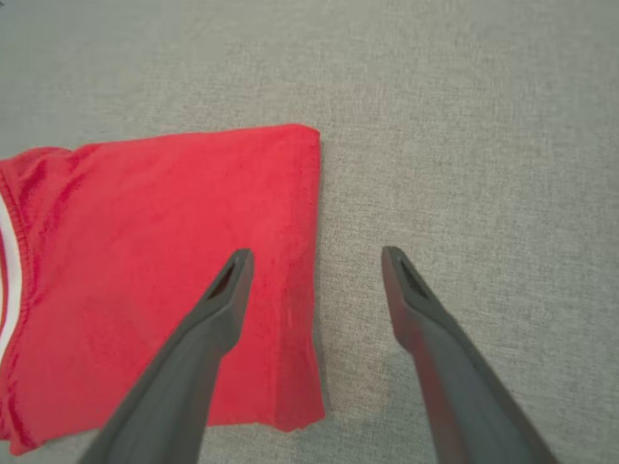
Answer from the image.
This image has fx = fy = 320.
Of the point at (431, 310) and the garment at (151, 270), the camera is closer to the point at (431, 310).
The camera is separated from the point at (156, 206) by 0.186 metres.
As the crow flies, the garment at (151, 270) to the point at (129, 297) is 0.019 metres.
